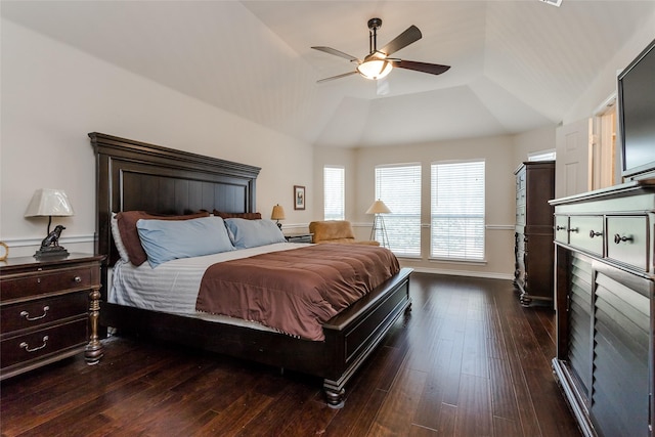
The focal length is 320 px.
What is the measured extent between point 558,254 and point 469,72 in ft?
10.7

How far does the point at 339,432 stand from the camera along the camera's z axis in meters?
1.66

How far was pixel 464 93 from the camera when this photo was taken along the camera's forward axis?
4.96 meters

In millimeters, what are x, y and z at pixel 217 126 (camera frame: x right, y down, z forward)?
(-1454, -1218, 4168)

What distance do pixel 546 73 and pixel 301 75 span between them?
300cm

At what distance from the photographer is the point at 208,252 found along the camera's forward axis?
299cm

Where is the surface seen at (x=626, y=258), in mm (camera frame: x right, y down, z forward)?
(1026, 137, 1081)

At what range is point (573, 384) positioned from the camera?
178cm

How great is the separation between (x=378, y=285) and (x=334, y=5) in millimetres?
2647

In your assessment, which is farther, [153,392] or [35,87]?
[35,87]

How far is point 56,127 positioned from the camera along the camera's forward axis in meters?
2.62

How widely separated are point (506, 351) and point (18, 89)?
4.37m

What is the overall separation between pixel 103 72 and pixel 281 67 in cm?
197

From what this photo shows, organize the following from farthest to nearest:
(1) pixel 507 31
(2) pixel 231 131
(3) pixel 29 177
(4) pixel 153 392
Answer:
(2) pixel 231 131 → (1) pixel 507 31 → (3) pixel 29 177 → (4) pixel 153 392

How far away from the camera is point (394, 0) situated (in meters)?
2.91

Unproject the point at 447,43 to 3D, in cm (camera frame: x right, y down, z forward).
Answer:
(140, -204, 367)

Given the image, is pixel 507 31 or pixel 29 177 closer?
pixel 29 177

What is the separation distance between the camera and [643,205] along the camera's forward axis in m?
0.97

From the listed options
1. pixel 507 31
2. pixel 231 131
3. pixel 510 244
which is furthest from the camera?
pixel 510 244

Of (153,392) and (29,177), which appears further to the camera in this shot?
(29,177)

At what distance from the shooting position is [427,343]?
110 inches

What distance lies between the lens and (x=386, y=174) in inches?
257

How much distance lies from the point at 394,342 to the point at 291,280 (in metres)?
1.37
